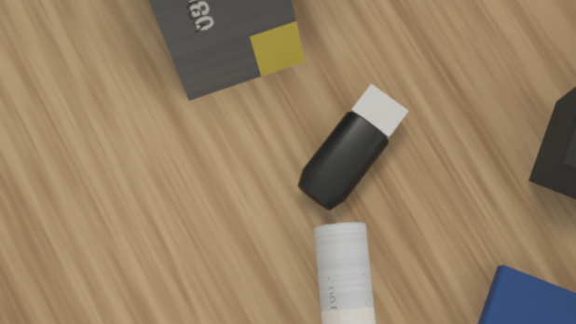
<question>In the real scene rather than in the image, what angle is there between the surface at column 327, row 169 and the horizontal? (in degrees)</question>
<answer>2</answer>
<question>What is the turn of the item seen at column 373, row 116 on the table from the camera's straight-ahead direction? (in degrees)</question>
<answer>41</answer>
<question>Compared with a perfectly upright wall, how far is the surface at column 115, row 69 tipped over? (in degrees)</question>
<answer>90</answer>
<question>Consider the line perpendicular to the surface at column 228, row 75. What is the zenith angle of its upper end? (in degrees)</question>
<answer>57</answer>
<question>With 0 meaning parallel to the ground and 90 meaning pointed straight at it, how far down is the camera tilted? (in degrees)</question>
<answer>79</answer>
